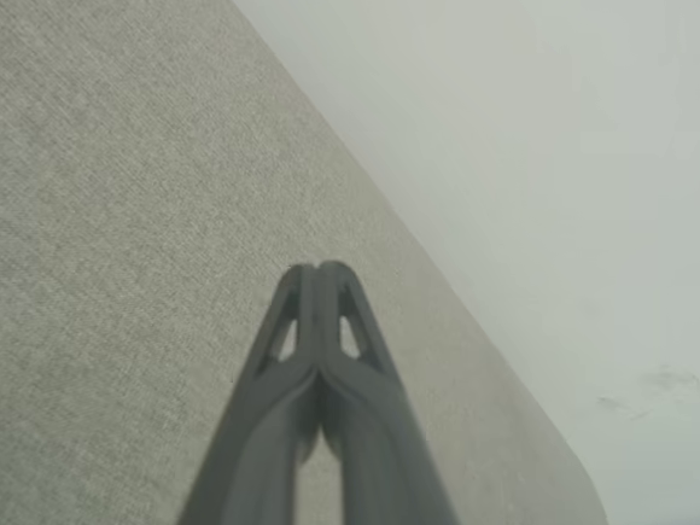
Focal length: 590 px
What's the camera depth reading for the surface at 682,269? 72.8 cm.
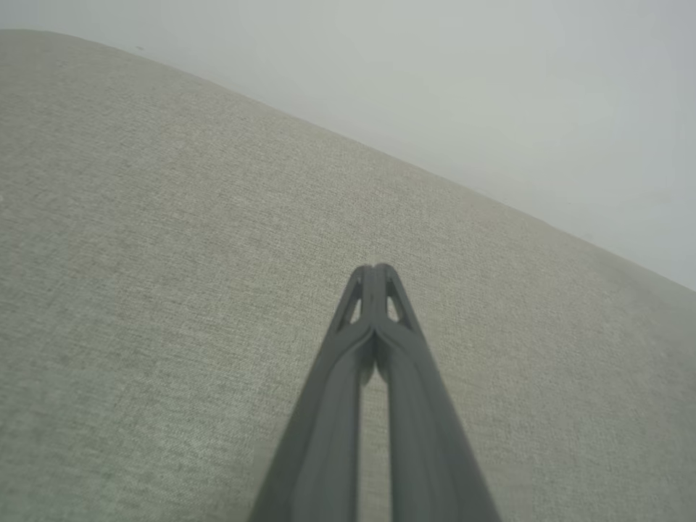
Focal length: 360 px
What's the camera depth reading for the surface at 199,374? 17.6 cm.
